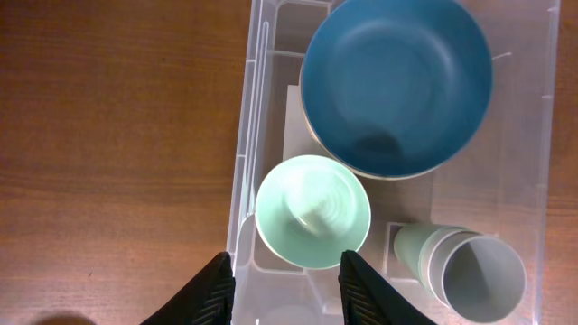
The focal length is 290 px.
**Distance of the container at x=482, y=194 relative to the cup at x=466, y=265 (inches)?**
Around 5.5 inches.

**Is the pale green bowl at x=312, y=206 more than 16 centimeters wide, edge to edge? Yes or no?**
No.

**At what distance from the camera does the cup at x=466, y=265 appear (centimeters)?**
Around 30.5 centimeters.

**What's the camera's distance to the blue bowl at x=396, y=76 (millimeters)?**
Around 357 millimeters.

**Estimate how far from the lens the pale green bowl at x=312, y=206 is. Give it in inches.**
Around 14.1 inches.

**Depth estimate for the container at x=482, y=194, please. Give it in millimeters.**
Around 398 millimeters.

